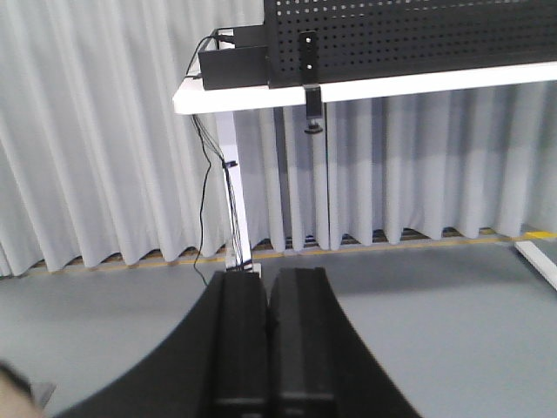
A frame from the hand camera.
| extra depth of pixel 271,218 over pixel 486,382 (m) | 0.52 |
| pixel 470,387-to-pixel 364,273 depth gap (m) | 0.47 |
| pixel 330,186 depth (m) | 1.62 |
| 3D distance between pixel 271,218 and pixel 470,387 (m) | 0.85 |
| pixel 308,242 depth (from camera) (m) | 1.77 |
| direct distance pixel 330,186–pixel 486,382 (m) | 0.79 |
